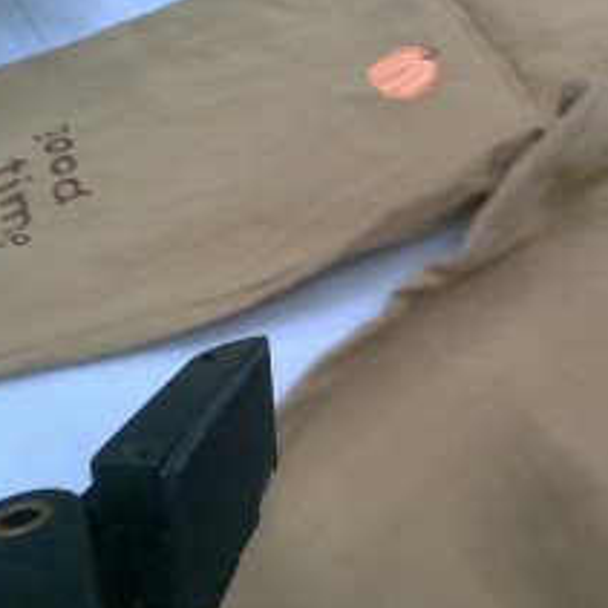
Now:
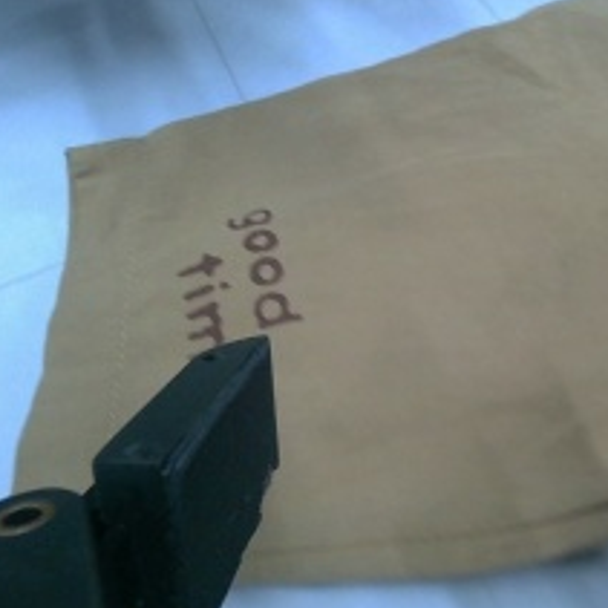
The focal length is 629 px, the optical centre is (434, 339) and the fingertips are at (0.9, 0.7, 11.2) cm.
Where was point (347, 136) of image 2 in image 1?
[131, 65]
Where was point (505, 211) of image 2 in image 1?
[252, 99]
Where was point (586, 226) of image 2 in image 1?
[310, 100]
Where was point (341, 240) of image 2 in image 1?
[124, 136]
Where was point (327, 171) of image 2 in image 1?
[113, 91]
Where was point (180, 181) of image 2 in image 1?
out of view
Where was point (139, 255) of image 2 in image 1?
out of view
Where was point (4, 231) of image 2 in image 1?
out of view
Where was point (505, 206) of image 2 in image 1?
[252, 95]
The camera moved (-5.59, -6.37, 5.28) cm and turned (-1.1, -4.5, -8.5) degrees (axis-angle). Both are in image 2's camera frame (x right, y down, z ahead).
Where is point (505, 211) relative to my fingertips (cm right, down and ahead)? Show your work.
Match in image 1: (252, 99)
Lens distortion: small
Corrected for the turn = (252, 99) rotated by (1.1, 4.5, 8.5) degrees = (341, 69)
Parallax in x = 341 − 505 = -164 px
Pixels from centre = 341 − 434 = -93 px
Depth = (focal length × move right − pixels from centre × move ahead) / parallax = (629 × (-5.59) − (-93) × 5.28) / (-164) = (-3516.11 − (-491.04)) / (-164) = -3025.07 / (-164) = 18.4 cm
Right of the camera = (x − centre x) × depth / focal length = (505 − 434) × 18.4 / 629 = 2.1 cm
Down from the camera = (y − centre y) × depth / focal length = (211 − 339) × 18.4 / 629 = -3.7 cm
Offset = (right, down, depth) − fingertips = (2.1, -3.7, 18.4) − (0.9, 0.7, 11.2) = (1.2, -4.4, 7.2) cm
If I closed now, would that point be between the fingertips? no
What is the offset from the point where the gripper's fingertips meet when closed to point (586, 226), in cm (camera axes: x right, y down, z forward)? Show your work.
Match in image 1: (310, 100)
Lens distortion: small
Corrected for the turn = (310, 100) rotated by (1.1, 4.5, 8.5) degrees = (397, 77)
Parallax in x = 397 − 586 = -189 px
Pixels from centre = 397 − 434 = -37 px
Depth = (focal length × move right − pixels from centre × move ahead) / parallax = (629 × (-5.59) − (-37) × 5.28) / (-189) = (-3516.11 − (-195.36)) / (-189) = -3320.75 / (-189) = 17.6 cm
Right of the camera = (x − centre x) × depth / focal length = (586 − 434) × 17.6 / 629 = 4.3 cm
Down from the camera = (y − centre y) × depth / focal length = (226 − 339) × 17.6 / 629 = -3.2 cm
Offset = (right, down, depth) − fingertips = (4.3, -3.2, 17.6) − (0.9, 0.7, 11.2) = (3.4, -3.9, 6.4) cm
If I closed now, would that point be between the fingertips? no
